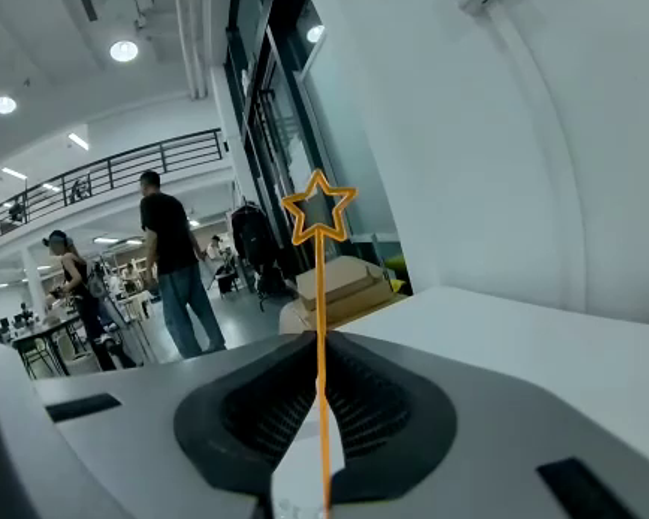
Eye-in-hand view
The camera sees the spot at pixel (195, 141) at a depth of 380.7cm.
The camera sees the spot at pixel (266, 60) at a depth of 153.7cm.
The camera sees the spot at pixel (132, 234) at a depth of 383.3cm.
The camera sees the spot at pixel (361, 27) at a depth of 35.3cm.
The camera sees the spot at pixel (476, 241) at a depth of 36.8cm.
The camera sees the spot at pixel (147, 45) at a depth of 231.6cm.
